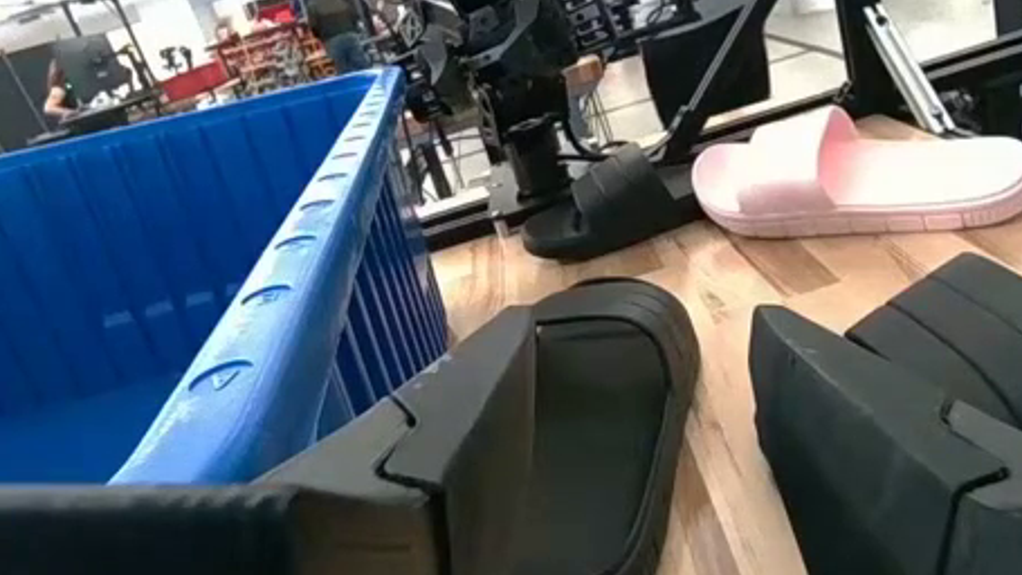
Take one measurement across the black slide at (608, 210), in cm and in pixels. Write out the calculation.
Physical size ≈ 7.4 cm
Endpoints: (592, 168), (622, 245)
Size in pixels = sqrt((622 - 592)^2 + (245 - 168)^2) = 83 px
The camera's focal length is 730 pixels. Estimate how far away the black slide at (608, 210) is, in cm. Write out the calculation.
Depth = focal length * physical size / size in pixels = 730 * 7.4 / 83 = 65.1 cm
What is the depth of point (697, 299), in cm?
51.1
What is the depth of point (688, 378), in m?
0.41
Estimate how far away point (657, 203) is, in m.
0.63
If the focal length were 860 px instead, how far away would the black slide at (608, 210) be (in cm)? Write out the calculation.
Depth = focal length * physical size / size in pixels = 860 * 7.4 / 83 = 76.7 cm
